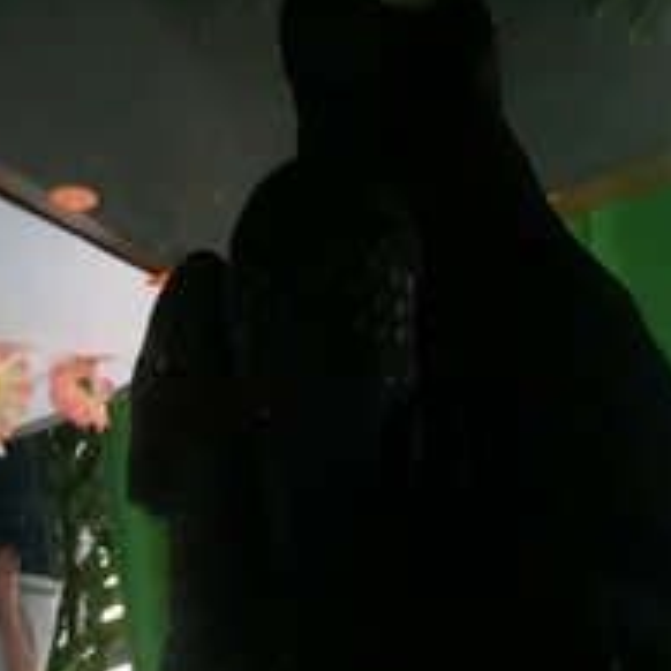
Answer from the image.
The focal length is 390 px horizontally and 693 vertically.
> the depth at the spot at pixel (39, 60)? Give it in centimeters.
9.5cm
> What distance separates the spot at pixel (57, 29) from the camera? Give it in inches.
3.5in
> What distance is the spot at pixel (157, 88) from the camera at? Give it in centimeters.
11.0cm
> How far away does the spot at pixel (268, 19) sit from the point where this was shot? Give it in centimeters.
10.2cm
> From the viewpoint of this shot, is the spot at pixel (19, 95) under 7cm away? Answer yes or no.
no
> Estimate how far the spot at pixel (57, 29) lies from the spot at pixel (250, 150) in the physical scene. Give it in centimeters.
6.5cm
